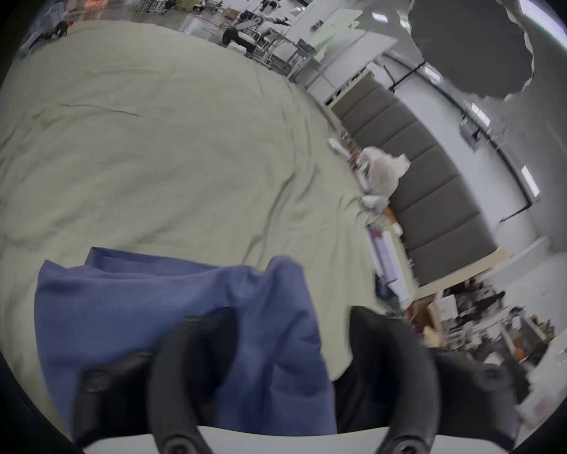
Where along the depth axis is point (351, 210), counting from the camera? In meters, please. 0.441
Looking from the camera, how much further away is point (432, 221) than point (279, 202)? In meters, please. 0.282
Which object has the greater depth, point (173, 282) or point (325, 180)? point (325, 180)
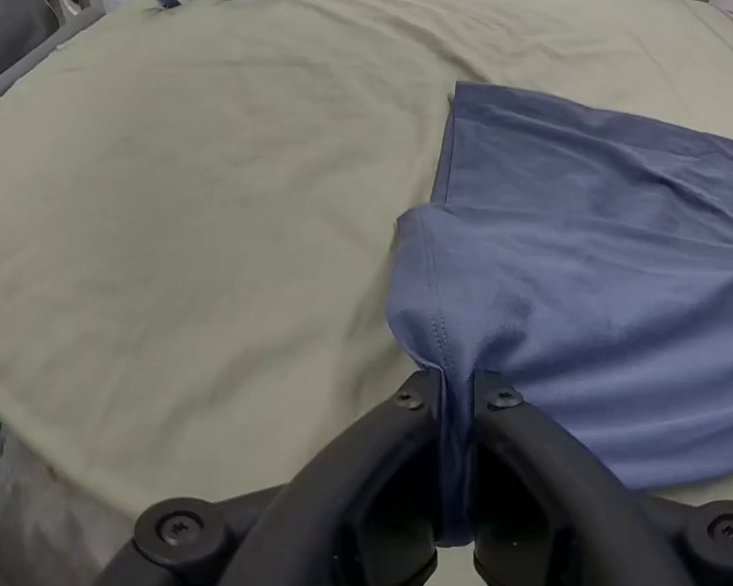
Where along the depth axis is point (244, 197), counting from the camera? In meters, please. 0.257
Looking from the camera, how much further away is point (256, 120) than point (681, 165)? In meters, please. 0.092
Which object has the greater depth, point (684, 83) or point (621, 343)? point (684, 83)
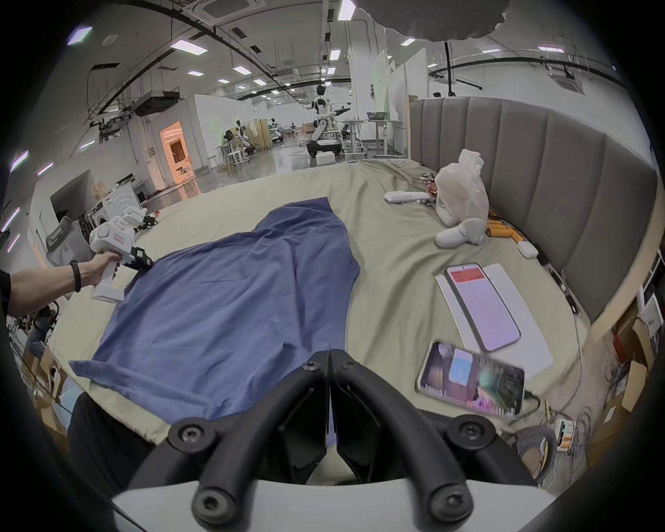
Where along the depth axis is point (234, 269), counting from the camera? In meters, please. 0.372
Which object has the greater depth, point (307, 343) or point (403, 270)? point (403, 270)
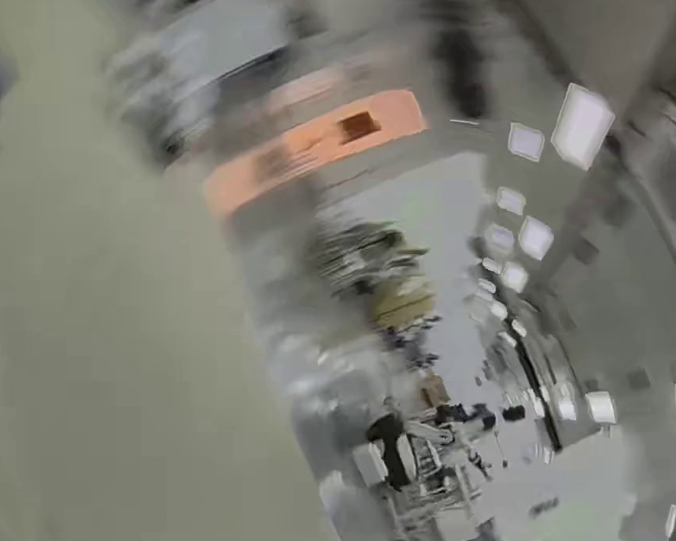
Where along the depth axis is point (219, 47), counting from the camera? In meters, please. 2.703
Which object has the greater depth, point (636, 461) or point (107, 231)? point (636, 461)
